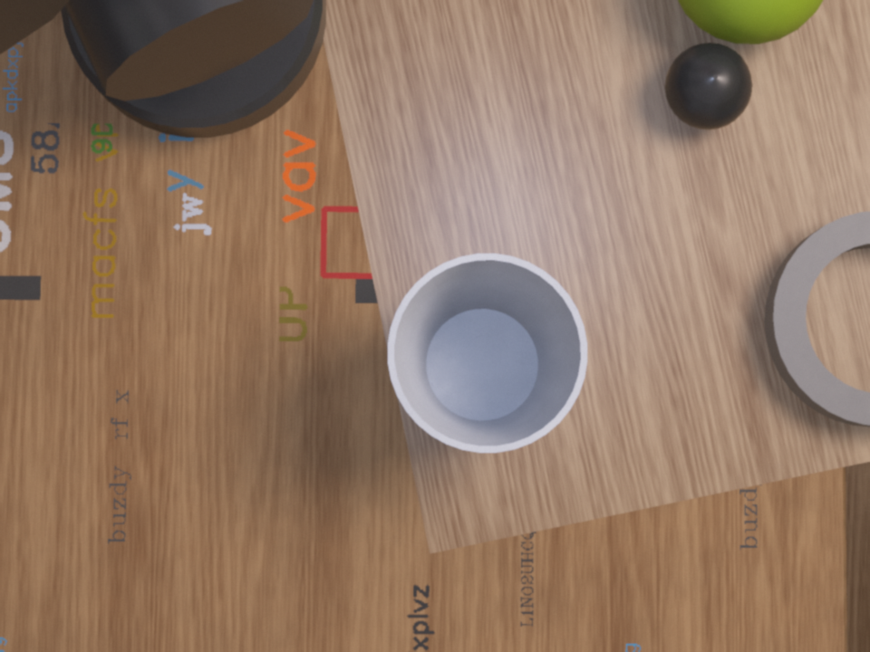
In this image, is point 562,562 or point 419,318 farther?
point 562,562

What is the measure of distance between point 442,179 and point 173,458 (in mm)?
200

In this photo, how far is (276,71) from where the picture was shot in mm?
863

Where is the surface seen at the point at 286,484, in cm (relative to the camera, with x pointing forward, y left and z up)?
(88.3, 7.6, -8.1)

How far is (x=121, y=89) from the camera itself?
0.765m

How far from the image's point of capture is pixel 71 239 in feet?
2.928

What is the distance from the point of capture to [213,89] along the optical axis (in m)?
0.862

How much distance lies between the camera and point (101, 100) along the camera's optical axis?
0.898m

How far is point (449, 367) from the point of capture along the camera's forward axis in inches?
34.74

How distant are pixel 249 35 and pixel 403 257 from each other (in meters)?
0.164

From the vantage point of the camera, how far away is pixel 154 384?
88.7cm

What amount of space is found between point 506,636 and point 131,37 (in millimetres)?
358

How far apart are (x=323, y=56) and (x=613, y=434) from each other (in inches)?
9.74

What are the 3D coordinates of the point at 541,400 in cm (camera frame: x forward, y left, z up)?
(83.8, -5.2, -3.6)

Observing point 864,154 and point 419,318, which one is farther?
point 864,154

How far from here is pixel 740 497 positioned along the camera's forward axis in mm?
881
